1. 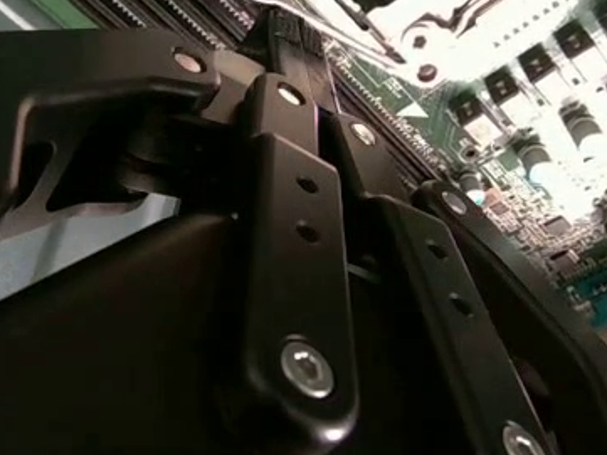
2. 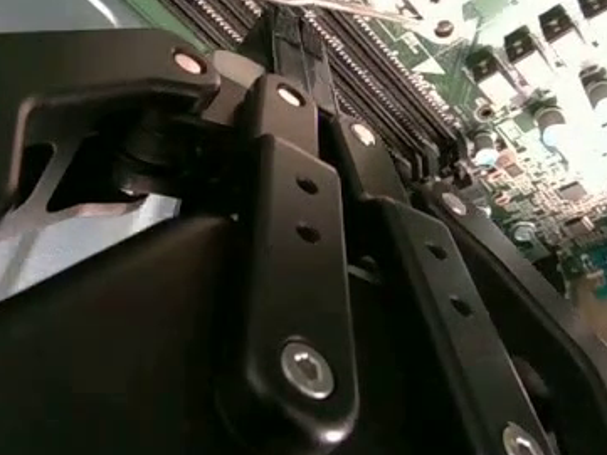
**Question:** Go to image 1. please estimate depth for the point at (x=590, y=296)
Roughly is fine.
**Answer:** 242 millimetres

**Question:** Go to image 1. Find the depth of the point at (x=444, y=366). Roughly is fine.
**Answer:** 83 millimetres

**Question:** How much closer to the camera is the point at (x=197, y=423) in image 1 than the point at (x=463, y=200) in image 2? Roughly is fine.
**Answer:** 70 millimetres

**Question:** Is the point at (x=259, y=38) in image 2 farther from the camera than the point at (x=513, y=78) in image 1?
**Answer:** no

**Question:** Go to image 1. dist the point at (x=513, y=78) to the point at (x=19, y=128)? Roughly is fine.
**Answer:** 143 millimetres

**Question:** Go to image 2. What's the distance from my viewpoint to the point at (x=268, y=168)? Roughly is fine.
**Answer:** 96 millimetres

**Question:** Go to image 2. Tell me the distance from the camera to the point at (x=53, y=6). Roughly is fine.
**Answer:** 175 millimetres

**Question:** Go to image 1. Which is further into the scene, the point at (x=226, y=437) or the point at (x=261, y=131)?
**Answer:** the point at (x=261, y=131)

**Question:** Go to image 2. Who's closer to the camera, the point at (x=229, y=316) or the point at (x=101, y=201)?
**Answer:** the point at (x=229, y=316)

